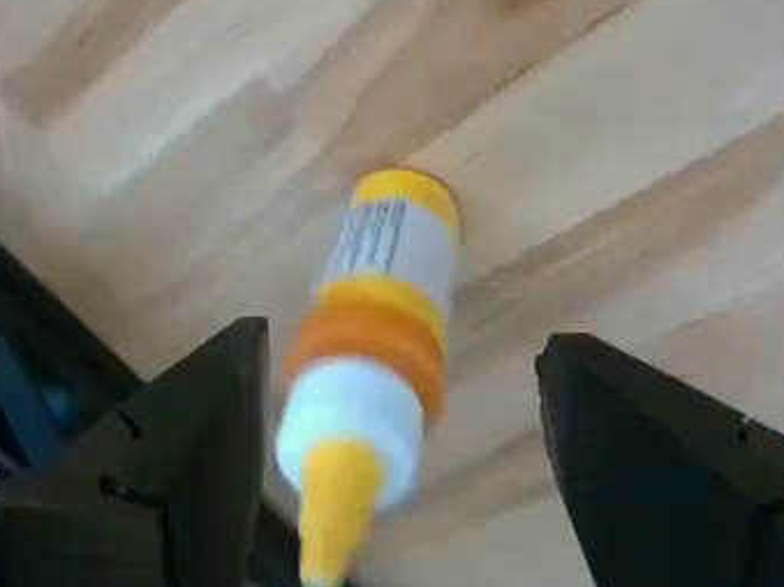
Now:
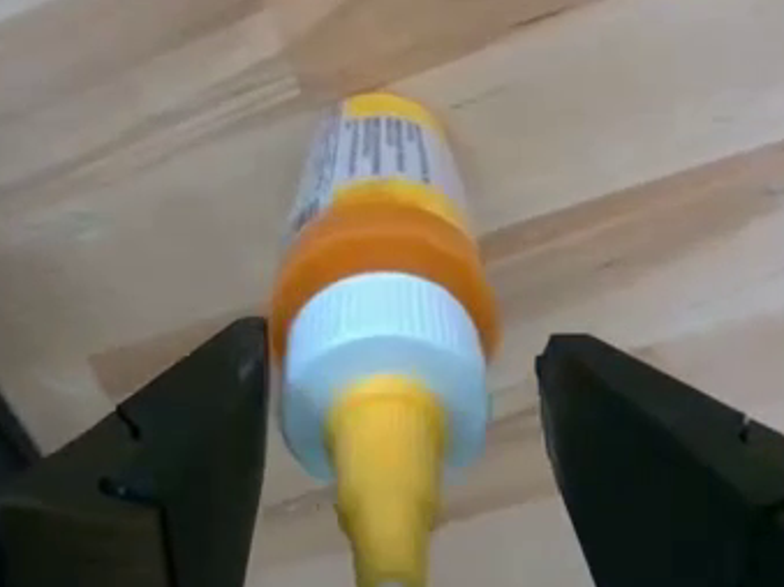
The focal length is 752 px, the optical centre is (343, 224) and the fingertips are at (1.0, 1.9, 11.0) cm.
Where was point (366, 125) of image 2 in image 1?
[361, 214]
